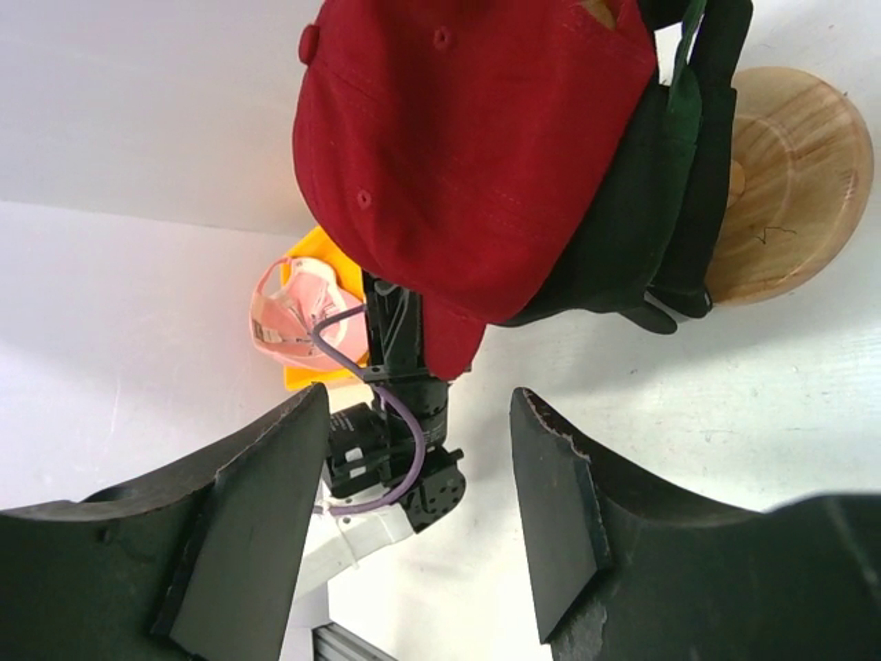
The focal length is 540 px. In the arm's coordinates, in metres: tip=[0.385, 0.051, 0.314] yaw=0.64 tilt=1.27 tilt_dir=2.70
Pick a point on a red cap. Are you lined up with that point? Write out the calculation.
Red cap: pixel (460, 124)
Spot straight below the gripper: (852, 401)
Gap right in the image: about -0.038 m
Gap up in the image: about 0.109 m
Image right, in the arm's axes = (cos(yaw), sin(yaw)) = (cos(0.64), sin(0.64)) = (0.802, 0.597)
Image up, in the arm's axes = (-sin(yaw), cos(yaw)) = (-0.597, 0.802)
Move = gap right * image right + gap up * image up = -0.038 * (0.802, 0.597) + 0.109 * (-0.597, 0.802) = (-0.096, 0.065) m
New position = tip + move = (0.385, 0.051) + (-0.096, 0.065) = (0.289, 0.116) m
Distance to move = sqrt((-0.096)^2 + 0.065^2) = 0.116 m
Lined up (within 0.02 m)? 0.116 >= 0.02, so no
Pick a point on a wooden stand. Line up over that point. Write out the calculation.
Wooden stand: pixel (803, 168)
Spot straight below the gripper: (852, 401)
Gap right in the image: about -0.005 m
Gap up in the image: about 0.136 m
Image right, in the arm's axes = (cos(yaw), sin(yaw)) = (cos(0.64), sin(0.64)) = (0.802, 0.597)
Image up, in the arm's axes = (-sin(yaw), cos(yaw)) = (-0.597, 0.802)
Move = gap right * image right + gap up * image up = -0.005 * (0.802, 0.597) + 0.136 * (-0.597, 0.802) = (-0.085, 0.106) m
New position = tip + move = (0.385, 0.051) + (-0.085, 0.106) = (0.300, 0.157) m
Distance to move = sqrt((-0.085)^2 + 0.106^2) = 0.136 m
Lined up before the move (within 0.02 m)? 0.136 >= 0.02, so no
